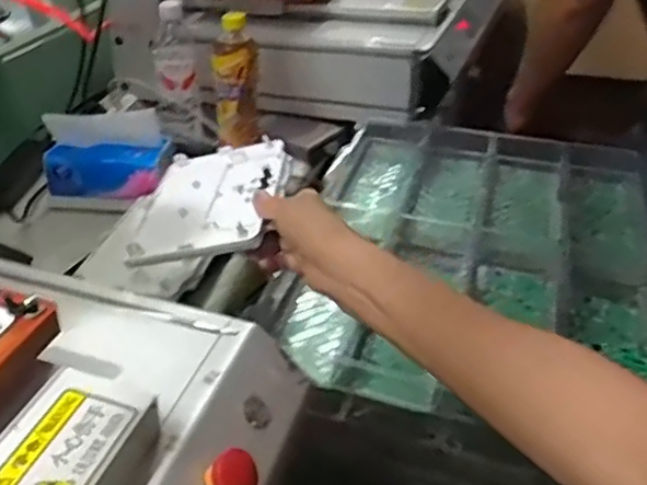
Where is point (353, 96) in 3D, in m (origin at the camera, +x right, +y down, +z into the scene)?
(0.040, -0.219, 1.075)

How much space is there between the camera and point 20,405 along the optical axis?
1.349ft

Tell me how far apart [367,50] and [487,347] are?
659 millimetres

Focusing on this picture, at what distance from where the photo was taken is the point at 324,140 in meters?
1.039

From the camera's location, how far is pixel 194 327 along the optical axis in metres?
0.524

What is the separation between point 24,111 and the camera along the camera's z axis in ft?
5.812

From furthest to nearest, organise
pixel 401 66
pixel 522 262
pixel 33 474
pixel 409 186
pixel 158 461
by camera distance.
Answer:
pixel 401 66
pixel 409 186
pixel 522 262
pixel 158 461
pixel 33 474

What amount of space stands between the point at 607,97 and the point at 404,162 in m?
0.606

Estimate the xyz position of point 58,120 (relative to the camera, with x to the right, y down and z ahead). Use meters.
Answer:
(-0.350, -0.160, 0.894)

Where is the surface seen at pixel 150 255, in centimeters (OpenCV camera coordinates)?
(-15.2, 1.1, 61.0)

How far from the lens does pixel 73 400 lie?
0.414m

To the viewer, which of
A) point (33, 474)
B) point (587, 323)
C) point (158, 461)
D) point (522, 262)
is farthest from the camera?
point (522, 262)

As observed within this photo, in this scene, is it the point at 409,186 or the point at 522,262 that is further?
the point at 409,186

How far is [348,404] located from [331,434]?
0.122 ft

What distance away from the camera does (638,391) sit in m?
0.417

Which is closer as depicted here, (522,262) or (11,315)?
(11,315)

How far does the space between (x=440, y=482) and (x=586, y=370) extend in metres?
0.242

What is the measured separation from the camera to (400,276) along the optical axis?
505mm

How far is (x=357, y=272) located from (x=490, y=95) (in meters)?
1.161

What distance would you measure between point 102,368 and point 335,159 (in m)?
0.530

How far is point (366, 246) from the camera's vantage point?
0.521 meters

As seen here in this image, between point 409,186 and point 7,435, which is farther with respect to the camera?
point 409,186

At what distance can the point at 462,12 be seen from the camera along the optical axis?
1.207m
